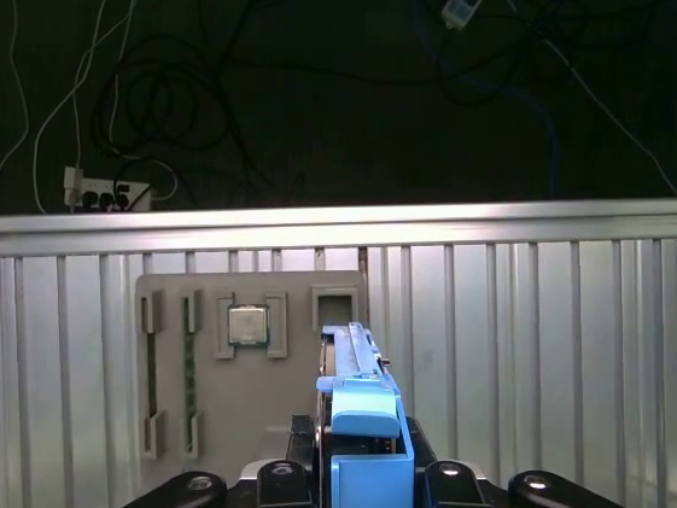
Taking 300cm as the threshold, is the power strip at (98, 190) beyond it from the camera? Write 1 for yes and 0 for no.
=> 0
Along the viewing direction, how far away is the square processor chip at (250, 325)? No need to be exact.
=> 42cm
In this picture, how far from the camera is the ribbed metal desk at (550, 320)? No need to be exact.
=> 45cm
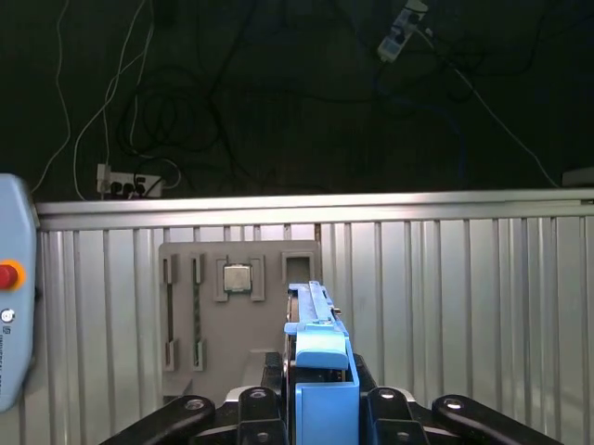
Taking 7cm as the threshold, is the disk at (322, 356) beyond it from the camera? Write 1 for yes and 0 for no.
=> 1
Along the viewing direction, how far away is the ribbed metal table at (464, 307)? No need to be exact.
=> 48cm
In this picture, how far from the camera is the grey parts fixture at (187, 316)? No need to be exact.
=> 47cm
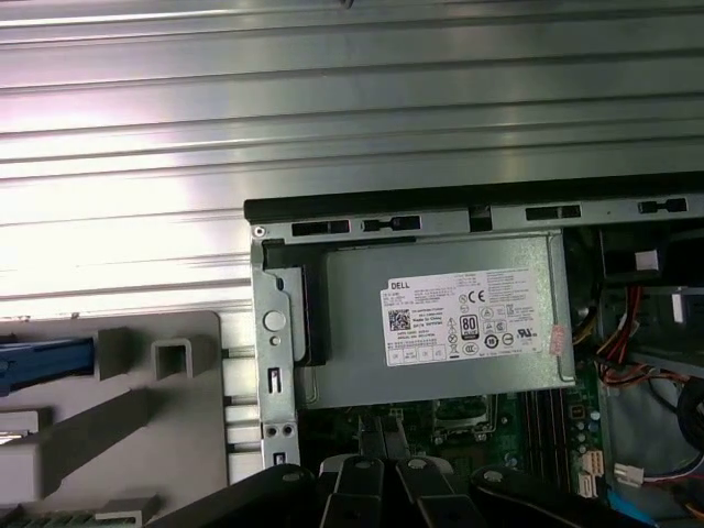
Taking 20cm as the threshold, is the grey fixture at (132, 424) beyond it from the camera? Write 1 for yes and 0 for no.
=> 1
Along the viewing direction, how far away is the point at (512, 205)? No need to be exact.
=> 21cm
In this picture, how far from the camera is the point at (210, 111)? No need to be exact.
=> 37cm
